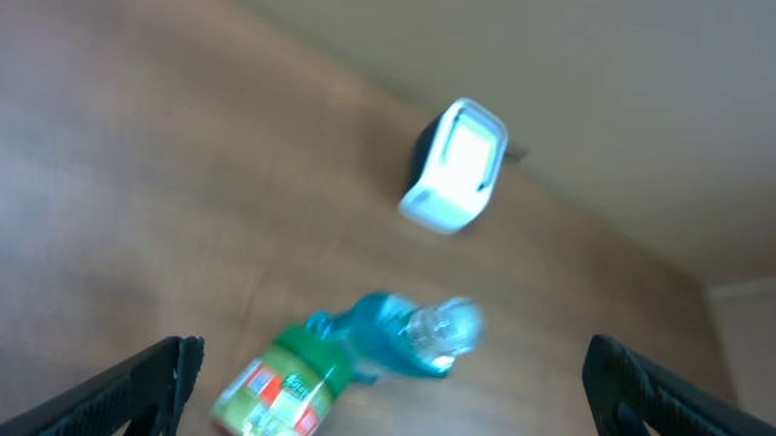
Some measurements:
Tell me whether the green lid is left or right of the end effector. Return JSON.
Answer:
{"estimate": "left"}
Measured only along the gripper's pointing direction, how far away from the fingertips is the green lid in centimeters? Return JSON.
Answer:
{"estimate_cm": 14.6}
